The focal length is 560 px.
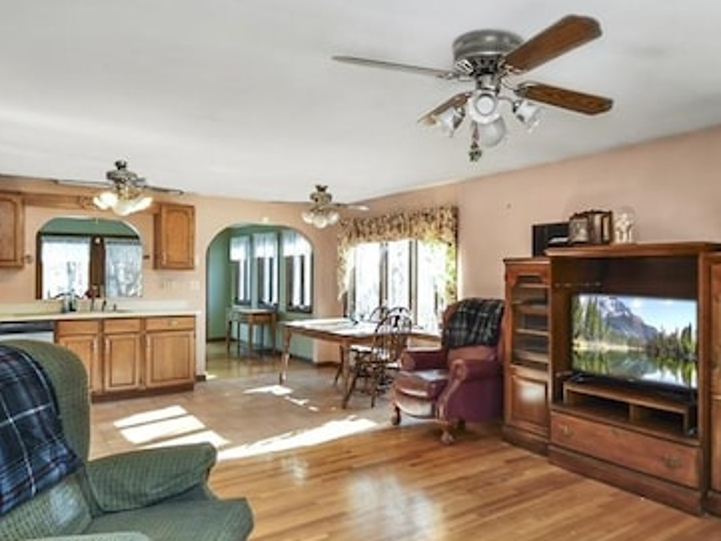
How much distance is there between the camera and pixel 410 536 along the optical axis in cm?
291

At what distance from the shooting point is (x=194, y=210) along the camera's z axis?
7393mm

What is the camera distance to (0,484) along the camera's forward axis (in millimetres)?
1877

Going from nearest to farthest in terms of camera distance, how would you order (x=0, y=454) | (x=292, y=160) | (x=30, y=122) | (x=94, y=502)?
(x=0, y=454) → (x=94, y=502) → (x=30, y=122) → (x=292, y=160)

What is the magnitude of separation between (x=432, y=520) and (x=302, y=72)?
8.04 feet

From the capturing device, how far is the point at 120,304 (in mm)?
7161

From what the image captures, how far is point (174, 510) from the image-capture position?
2.23 meters

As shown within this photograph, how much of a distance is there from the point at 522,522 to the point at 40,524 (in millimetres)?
2221

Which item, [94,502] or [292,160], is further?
[292,160]

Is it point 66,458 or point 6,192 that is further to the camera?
point 6,192

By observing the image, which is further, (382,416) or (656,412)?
(382,416)

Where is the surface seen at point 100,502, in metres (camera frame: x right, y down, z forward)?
(-0.96, 0.89, 2.33)

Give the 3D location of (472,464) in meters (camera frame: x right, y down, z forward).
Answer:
(0.82, 1.39, 3.95)

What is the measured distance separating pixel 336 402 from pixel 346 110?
3493 mm

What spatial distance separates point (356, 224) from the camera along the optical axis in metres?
7.75

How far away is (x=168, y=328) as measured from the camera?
671cm

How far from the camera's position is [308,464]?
4110 millimetres

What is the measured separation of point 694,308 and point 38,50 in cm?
368

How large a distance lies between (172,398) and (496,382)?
366 centimetres

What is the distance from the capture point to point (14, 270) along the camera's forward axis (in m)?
6.59

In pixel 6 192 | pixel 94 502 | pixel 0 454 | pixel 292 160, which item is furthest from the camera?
pixel 6 192

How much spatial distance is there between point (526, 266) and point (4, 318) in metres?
5.25

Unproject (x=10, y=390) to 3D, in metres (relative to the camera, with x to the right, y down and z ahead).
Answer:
(-1.15, 0.41, 2.12)
